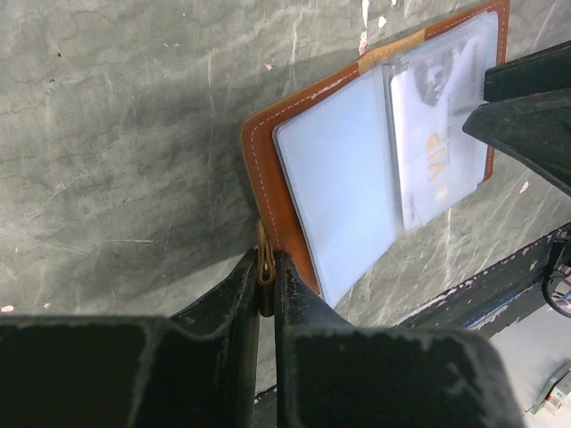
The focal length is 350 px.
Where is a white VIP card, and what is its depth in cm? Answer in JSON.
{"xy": [437, 80], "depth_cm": 15.7}
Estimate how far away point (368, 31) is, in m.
0.141
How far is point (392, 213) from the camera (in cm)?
17.9
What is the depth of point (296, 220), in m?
0.138
